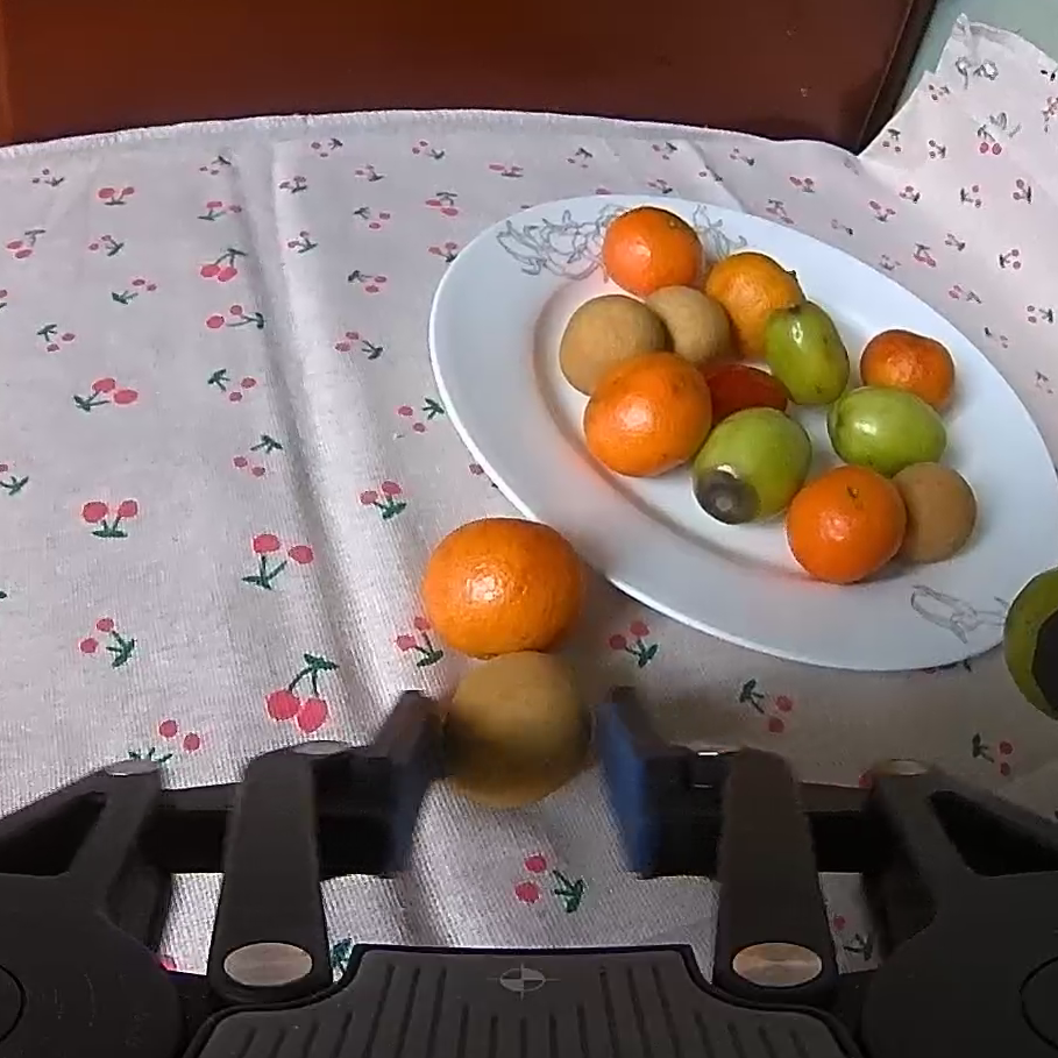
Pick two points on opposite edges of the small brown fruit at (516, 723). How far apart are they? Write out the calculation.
Physical size ≈ 2.9 cm
Edge pixels: (513, 653), (520, 808)
Size in pixels = √((520 − 513)² + (808 − 653)²) = 155 px
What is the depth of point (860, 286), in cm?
30.5
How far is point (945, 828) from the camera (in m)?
0.085
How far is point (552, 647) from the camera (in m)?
0.173
